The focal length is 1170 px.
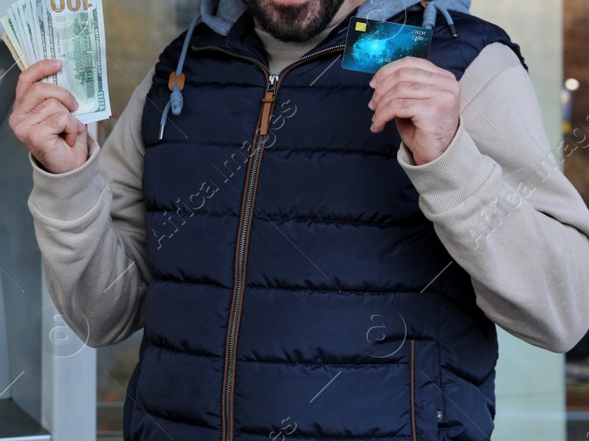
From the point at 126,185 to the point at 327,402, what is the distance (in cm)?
64

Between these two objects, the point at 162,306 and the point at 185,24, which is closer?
the point at 162,306

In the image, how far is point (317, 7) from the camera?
1924 millimetres

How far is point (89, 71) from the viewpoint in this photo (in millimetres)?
2062

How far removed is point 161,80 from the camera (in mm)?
2123

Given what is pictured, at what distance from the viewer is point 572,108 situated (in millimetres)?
4301

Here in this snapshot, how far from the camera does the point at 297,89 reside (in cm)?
192

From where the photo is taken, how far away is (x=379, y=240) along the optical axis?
183 cm

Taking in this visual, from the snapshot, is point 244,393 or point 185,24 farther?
point 185,24

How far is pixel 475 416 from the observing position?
182 centimetres

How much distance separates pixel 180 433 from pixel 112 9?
199cm

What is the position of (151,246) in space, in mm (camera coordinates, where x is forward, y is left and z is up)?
(2004, 247, -45)

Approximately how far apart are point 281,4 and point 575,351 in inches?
107

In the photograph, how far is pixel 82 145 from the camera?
1919 mm

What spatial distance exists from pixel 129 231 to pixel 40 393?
44.9 inches

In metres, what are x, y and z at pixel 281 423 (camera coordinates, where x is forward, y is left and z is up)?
(1.78, 0.02, -0.31)

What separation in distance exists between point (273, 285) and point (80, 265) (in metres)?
0.36

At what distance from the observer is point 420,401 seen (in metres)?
1.78

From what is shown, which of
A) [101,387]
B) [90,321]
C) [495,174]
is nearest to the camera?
[495,174]

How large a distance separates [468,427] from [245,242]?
0.44 m

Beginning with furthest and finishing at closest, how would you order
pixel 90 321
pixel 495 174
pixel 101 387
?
1. pixel 101 387
2. pixel 90 321
3. pixel 495 174

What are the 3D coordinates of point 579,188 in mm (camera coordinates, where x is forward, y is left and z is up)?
(4370, -1041, 118)

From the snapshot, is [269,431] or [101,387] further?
[101,387]
